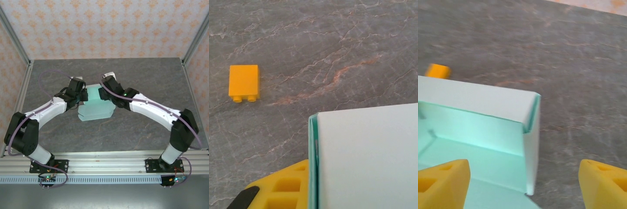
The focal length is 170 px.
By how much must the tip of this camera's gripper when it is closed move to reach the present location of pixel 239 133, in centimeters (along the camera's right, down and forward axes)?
(-8.8, -0.1, 10.4)

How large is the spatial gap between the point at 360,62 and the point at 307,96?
0.095 meters

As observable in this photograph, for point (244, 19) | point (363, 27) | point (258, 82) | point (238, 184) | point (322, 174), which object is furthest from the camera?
point (363, 27)

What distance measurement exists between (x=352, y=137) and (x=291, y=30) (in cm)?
22.4

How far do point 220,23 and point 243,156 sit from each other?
180mm

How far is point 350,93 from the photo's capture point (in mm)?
231

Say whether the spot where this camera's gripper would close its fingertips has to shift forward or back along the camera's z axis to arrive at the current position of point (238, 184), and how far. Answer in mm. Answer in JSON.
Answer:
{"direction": "forward", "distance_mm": 90}

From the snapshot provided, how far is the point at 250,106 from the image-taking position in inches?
8.21

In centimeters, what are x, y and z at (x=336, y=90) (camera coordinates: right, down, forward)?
(3.1, -1.9, 22.9)

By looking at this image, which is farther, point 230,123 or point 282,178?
point 230,123

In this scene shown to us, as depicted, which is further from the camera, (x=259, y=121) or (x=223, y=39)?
(x=223, y=39)

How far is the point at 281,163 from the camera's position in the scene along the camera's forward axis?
0.195m

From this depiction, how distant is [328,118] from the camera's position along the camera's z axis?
2.69 inches

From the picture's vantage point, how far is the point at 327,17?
10.35 inches

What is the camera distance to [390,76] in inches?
9.73

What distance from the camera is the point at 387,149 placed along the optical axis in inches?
2.34

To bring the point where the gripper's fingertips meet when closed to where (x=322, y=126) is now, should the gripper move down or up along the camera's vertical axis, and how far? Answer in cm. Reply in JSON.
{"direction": "up", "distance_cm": 2.7}

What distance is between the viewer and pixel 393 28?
27.5 cm

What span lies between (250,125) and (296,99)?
6.4 cm

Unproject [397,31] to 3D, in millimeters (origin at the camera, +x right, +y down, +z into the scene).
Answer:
(137, -118, 274)

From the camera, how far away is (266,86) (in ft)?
0.716

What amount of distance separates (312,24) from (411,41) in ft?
0.533

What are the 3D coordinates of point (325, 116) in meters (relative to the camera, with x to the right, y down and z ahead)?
(0.005, 0.005, 0.069)

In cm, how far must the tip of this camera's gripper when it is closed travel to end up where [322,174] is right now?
3.7

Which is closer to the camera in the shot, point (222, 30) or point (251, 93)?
point (251, 93)

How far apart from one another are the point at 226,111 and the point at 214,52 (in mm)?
81

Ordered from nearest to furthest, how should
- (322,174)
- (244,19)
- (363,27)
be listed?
(322,174), (244,19), (363,27)
